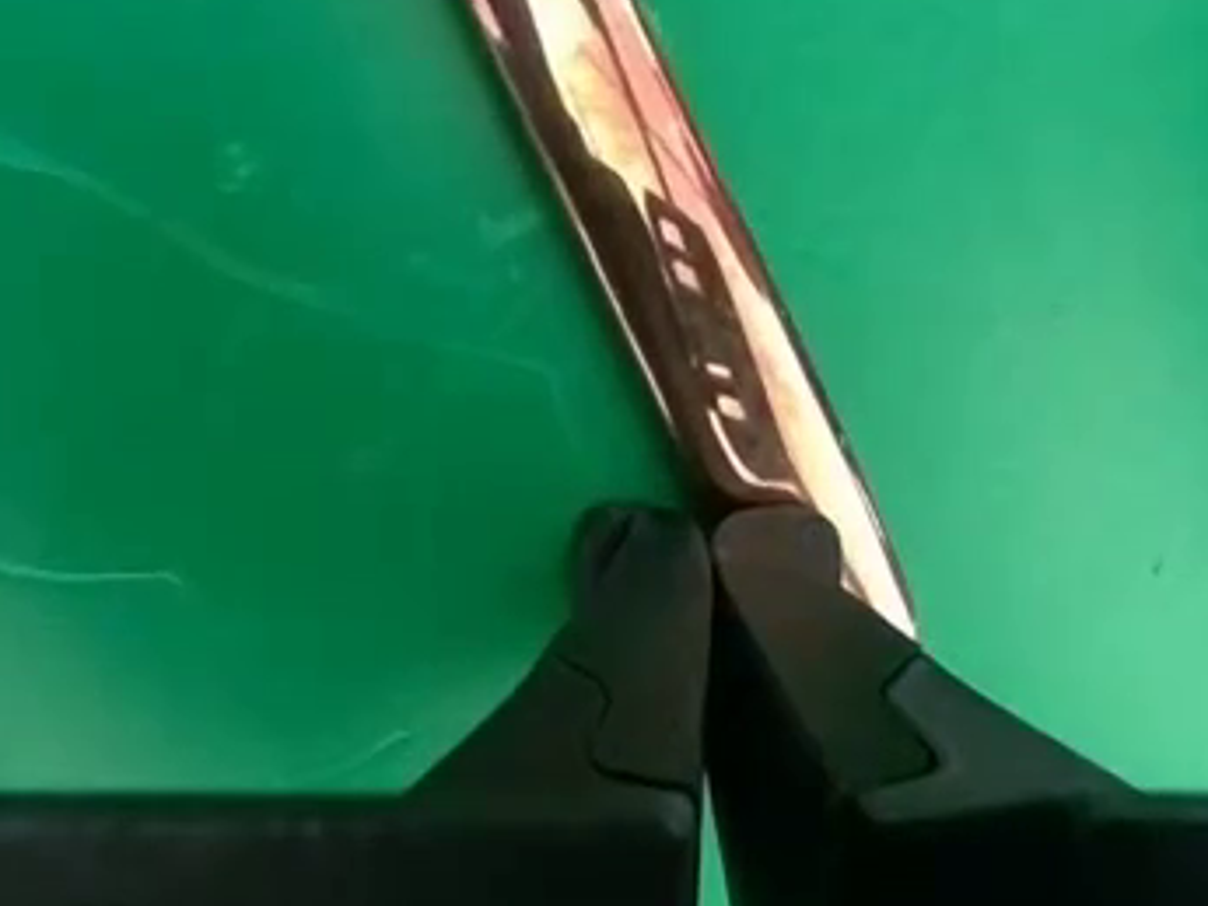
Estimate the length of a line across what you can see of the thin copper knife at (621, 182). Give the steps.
Real span ≈ 1.3 cm
Opposite edges: (568, 208), (701, 145)
Span in pixels = √((701 − 568)² + (208 − 145)²) = 147 px
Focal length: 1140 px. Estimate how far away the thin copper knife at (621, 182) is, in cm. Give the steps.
Distance = focal length × real span ÷ span in pixels = 1140 × 1.3 ÷ 147 = 10.1 cm
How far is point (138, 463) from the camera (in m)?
0.095
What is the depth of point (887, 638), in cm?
7.5
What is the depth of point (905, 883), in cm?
5.8
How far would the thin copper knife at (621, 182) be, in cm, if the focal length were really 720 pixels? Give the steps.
Distance = focal length × real span ÷ span in pixels = 720 × 1.3 ÷ 147 = 6.4 cm
